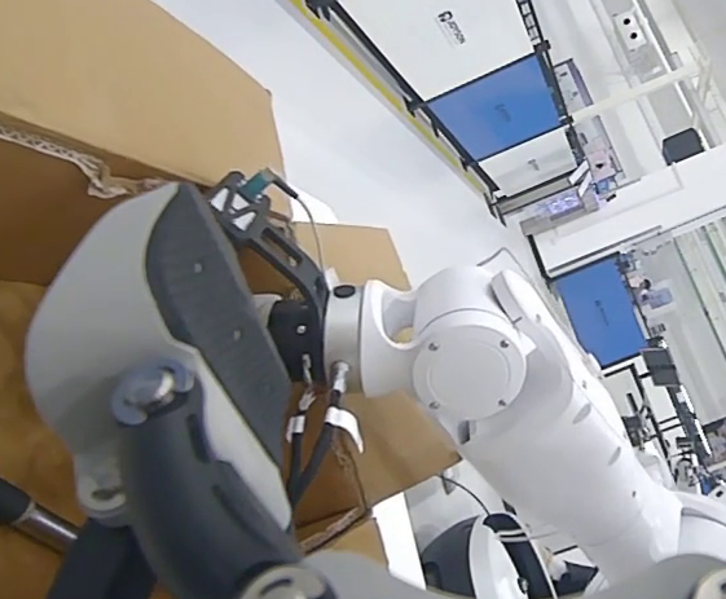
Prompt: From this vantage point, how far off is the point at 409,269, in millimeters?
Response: 3257 millimeters

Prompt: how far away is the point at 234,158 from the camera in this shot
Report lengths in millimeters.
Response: 476 millimeters

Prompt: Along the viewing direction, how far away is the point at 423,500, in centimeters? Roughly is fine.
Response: 239 centimeters

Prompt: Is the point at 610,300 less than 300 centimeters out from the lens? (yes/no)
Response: No

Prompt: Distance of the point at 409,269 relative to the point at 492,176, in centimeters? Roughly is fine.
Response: 251 centimeters

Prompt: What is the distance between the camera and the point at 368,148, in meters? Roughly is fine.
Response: 3.29 meters

